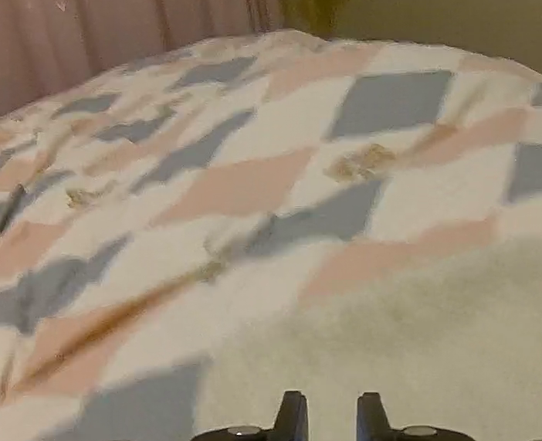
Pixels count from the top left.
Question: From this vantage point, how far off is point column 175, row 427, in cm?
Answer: I'd estimate 32.4 centimetres.

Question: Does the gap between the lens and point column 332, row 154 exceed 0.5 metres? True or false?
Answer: true

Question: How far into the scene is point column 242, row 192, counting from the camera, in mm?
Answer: 625 millimetres, roughly.

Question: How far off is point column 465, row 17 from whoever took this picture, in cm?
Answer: It's 181.7 centimetres away.

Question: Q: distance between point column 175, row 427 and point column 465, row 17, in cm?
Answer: Around 185.0 centimetres.

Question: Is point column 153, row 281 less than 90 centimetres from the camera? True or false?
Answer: true

